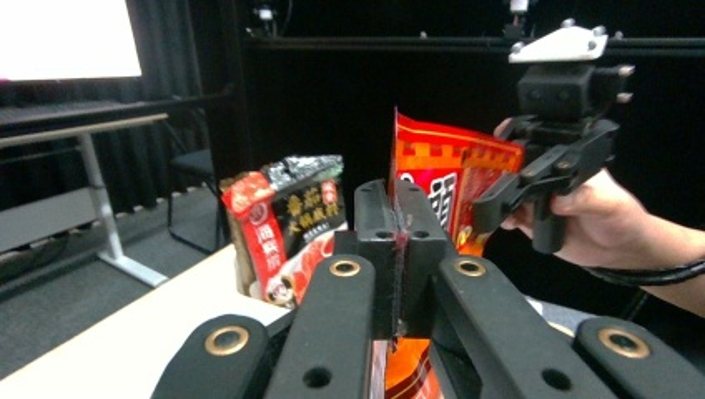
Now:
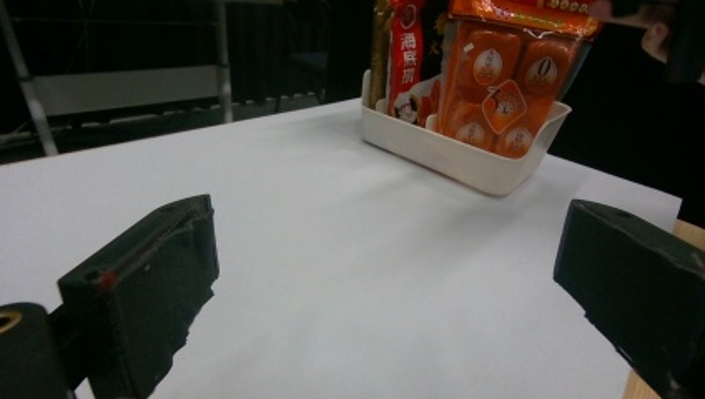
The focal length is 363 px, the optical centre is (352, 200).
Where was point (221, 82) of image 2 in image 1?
[98, 204]
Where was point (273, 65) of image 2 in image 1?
[159, 166]
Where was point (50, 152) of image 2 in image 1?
out of view
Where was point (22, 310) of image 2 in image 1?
on the gripper
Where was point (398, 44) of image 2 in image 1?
[254, 239]
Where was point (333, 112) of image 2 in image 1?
[213, 277]
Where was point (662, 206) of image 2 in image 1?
hidden
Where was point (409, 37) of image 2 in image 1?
[265, 229]
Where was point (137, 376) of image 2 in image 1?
on the gripper
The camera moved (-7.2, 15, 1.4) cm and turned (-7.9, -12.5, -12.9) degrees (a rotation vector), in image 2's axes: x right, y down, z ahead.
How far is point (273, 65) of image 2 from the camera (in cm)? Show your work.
Match in image 1: (159, 166)
Lens distortion: small
Without the rotation = (159, 166) rotated by (7.9, 12.5, 12.9) degrees = (264, 88)
Shift in y = 88 - 65 = 23 px
Pixels from centre = 88 - 200 = -112 px
Depth = (focal length · move down - pixels from centre · move ahead) / shift = (363 · 15 - (-112) · 1.4) / 23 = (5445 - (-156.8)) / 23 = 5601.8 / 23 = 243.6 cm
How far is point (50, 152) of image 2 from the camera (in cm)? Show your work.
Match in image 1: out of view, so can't triangulate
Depth by eye ≈ 141.2 cm
